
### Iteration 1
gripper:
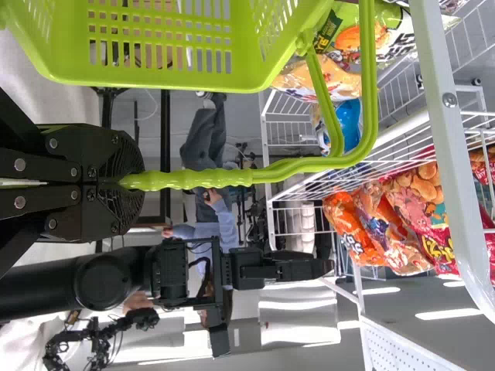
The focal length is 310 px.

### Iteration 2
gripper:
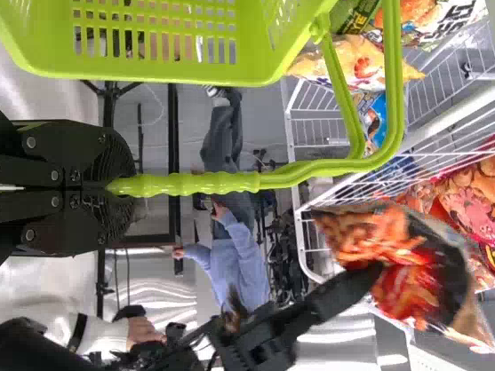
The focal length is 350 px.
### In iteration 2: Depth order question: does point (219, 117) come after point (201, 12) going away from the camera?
Yep.

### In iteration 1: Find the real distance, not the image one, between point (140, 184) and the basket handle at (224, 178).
4.7 cm.

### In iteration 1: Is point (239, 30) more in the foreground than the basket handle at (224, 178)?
Nope.

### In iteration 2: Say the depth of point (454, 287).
29.7 cm.

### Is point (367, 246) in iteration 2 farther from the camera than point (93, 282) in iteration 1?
Nope.

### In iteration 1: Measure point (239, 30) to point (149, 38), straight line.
10.2 cm.

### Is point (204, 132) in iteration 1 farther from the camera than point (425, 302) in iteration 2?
Yep.

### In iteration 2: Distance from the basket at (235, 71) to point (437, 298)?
28.1 cm.

